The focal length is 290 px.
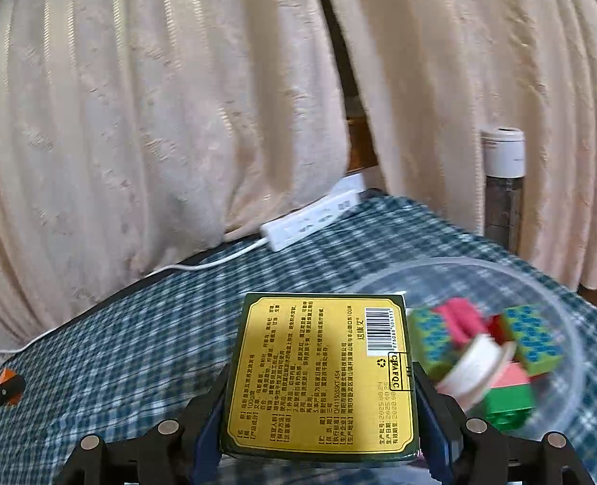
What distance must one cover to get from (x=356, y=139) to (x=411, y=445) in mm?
603

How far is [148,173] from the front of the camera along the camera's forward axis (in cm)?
43.3

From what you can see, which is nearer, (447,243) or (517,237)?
(447,243)

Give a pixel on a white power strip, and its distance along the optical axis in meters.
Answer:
(311, 222), 0.507 meters

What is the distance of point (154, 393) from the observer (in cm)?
26.9

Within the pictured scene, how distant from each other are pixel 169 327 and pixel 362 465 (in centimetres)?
38.0

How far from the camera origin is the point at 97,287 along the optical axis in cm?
55.4

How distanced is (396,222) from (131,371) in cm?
45.3

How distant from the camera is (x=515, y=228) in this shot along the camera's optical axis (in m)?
0.576

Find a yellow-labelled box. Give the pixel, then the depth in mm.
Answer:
(323, 375), 89 mm

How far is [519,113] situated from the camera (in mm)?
581

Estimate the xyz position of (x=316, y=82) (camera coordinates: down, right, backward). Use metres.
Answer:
(-0.253, 0.022, -0.412)

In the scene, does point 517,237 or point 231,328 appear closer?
point 231,328

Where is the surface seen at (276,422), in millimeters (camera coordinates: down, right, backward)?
(55, -8, -78)

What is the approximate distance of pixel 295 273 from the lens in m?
0.406

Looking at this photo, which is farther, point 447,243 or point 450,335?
point 447,243

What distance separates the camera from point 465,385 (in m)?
0.136

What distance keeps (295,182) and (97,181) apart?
39.1 cm

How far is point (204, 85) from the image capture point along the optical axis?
0.444 metres
